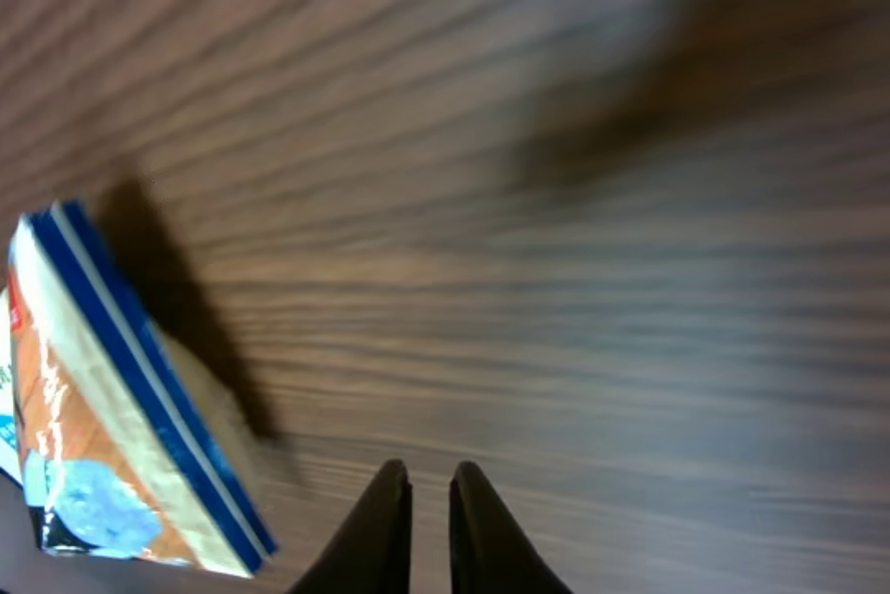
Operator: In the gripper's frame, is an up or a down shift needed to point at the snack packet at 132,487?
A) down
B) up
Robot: A)
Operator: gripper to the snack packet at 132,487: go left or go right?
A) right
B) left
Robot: B)
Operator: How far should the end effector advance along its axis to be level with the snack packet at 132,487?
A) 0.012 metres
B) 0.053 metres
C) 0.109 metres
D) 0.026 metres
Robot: B)
